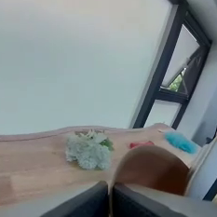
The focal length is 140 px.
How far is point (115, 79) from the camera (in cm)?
101.5
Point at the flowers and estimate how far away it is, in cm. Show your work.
Position in the image: (88, 151)
Edge pixels: (65, 150), (112, 150)
Span in pixels = 112 - 65 = 47 px
Actual span: about 13.6 cm
Distance = focal length * actual span / span in pixels = 140 * 13.6 / 47 = 40.5 cm
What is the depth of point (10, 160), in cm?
31.5
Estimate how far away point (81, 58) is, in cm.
80.3
